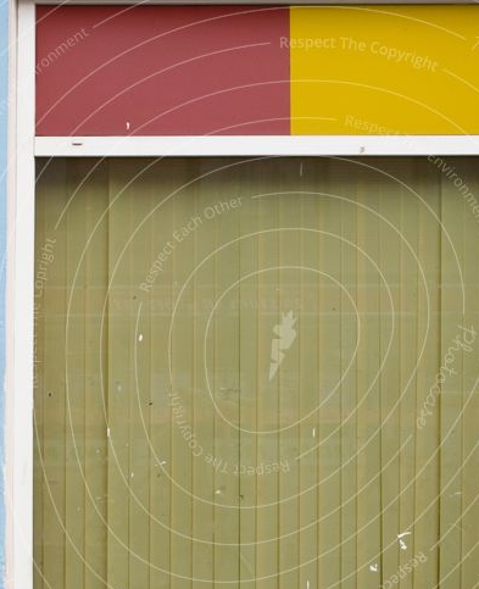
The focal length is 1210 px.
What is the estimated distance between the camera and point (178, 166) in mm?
4539

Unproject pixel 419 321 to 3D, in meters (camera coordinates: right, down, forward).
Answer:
(0.67, 0.10, 4.50)

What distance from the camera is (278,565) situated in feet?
14.5

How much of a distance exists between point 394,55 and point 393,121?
244 mm

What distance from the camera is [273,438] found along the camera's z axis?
4.47 m

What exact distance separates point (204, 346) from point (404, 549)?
106 cm

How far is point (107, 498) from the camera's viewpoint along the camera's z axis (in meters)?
4.48

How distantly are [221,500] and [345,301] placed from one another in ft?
2.87

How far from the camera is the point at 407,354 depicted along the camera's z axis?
14.7 ft

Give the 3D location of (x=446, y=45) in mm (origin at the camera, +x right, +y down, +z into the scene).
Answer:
(768, -918, 4515)

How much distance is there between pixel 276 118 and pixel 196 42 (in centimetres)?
41

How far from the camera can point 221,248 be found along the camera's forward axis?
14.9 ft

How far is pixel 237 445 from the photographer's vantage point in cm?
447

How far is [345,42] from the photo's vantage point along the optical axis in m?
4.52

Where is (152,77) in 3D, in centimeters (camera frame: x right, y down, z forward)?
(-32, -80, 452)

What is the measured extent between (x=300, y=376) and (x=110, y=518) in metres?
0.89

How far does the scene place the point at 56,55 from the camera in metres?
4.54

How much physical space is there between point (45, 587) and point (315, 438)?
45.0 inches
